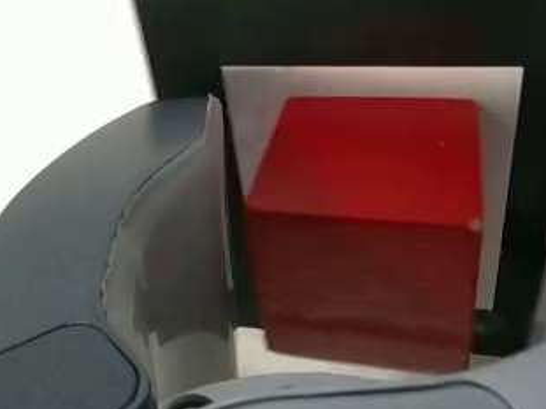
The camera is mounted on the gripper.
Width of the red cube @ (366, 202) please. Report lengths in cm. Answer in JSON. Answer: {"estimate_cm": 4.0}
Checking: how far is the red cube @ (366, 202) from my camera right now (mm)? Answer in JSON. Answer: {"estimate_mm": 119}
